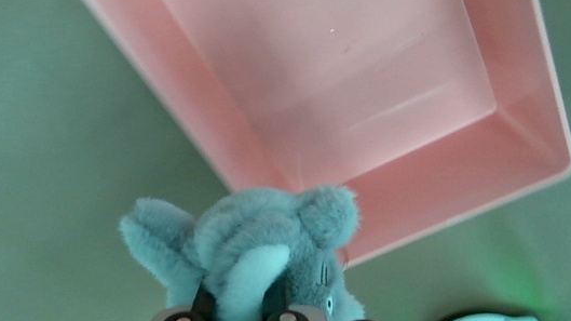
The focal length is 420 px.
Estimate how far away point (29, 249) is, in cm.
48.1
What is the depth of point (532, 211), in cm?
46.9
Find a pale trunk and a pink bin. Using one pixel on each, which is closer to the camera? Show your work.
Pale trunk: at (260, 257), depth ≈ 13.6 cm
Pink bin: at (356, 35), depth ≈ 36.0 cm
Comparison: 13.6 < 36.0
Answer: pale trunk
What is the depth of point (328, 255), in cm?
15.2
